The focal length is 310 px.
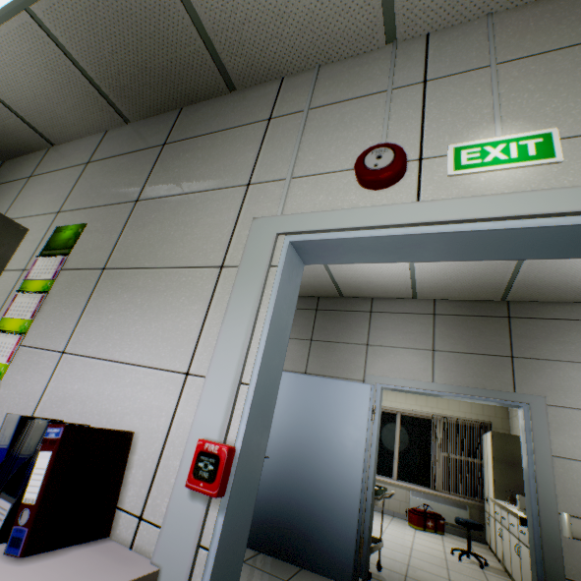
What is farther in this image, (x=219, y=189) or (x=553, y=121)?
(x=219, y=189)

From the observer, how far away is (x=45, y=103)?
2516 millimetres

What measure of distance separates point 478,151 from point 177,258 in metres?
1.37

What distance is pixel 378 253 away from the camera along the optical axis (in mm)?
1307

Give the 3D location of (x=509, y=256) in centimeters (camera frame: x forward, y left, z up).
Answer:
(116, -80, 12)

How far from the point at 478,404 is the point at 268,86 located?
27.7 ft

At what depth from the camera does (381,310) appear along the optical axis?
4.42 m

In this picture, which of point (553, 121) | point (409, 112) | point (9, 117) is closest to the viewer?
point (553, 121)

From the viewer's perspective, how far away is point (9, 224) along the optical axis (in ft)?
7.35

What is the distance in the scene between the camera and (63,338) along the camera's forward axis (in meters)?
1.62

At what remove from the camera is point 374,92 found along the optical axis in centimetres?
159

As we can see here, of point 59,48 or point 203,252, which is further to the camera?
point 59,48

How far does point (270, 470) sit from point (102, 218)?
335 cm

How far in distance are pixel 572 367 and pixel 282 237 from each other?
3.78 m

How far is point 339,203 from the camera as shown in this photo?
135 cm

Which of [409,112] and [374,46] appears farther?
[374,46]

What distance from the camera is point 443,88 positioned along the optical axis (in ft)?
4.67

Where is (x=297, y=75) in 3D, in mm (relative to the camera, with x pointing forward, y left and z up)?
(1927, -39, 1293)

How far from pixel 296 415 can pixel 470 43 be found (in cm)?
381

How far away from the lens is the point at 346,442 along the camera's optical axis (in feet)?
12.2

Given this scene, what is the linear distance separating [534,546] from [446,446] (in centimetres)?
529

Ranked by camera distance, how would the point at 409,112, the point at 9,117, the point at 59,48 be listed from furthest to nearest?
1. the point at 9,117
2. the point at 59,48
3. the point at 409,112

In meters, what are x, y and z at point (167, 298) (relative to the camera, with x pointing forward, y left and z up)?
(1.47, 0.58, -0.04)
